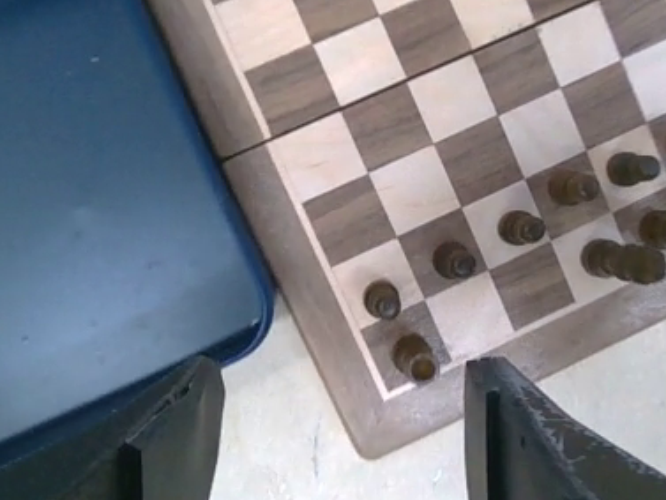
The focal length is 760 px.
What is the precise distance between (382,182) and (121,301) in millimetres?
126

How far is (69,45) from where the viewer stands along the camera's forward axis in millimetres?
334

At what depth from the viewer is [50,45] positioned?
0.334 metres

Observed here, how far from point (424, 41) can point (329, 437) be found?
0.183 m

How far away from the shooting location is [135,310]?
34.3 cm

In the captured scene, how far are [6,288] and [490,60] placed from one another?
0.758 feet

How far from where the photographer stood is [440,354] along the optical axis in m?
0.329

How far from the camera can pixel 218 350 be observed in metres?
0.344

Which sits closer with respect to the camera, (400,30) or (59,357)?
(400,30)

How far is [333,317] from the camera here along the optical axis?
32.4cm

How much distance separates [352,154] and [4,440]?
7.77 inches

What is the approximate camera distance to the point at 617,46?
12.72 inches

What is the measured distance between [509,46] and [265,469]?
21.8cm

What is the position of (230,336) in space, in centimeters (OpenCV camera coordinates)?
(-4.5, 3.9, 34.5)

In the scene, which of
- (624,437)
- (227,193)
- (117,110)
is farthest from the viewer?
(624,437)

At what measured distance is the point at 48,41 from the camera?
0.334m

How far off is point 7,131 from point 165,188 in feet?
0.229

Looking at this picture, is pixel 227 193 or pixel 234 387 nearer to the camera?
pixel 227 193

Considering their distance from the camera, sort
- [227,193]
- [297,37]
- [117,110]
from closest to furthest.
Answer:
[227,193], [297,37], [117,110]

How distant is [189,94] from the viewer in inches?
12.43

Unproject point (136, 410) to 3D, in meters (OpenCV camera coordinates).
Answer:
(-0.028, 0.024, 0.114)

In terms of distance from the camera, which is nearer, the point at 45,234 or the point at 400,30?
the point at 400,30

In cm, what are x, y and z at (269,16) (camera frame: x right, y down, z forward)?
(-2.6, -9.6, 31.5)
